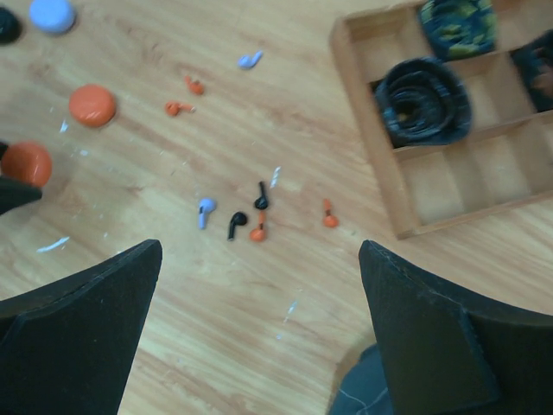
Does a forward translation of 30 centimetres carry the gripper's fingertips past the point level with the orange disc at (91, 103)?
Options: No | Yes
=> Yes
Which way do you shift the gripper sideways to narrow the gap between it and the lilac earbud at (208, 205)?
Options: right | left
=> left
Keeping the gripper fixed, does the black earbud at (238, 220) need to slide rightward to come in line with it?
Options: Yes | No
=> Yes
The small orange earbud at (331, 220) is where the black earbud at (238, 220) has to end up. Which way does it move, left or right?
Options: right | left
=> right
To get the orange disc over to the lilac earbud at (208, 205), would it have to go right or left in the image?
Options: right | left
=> right
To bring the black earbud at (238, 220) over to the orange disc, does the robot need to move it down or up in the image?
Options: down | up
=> up
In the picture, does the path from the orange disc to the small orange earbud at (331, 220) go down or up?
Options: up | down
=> down
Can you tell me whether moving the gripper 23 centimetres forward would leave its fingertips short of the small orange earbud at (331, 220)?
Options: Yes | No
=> No
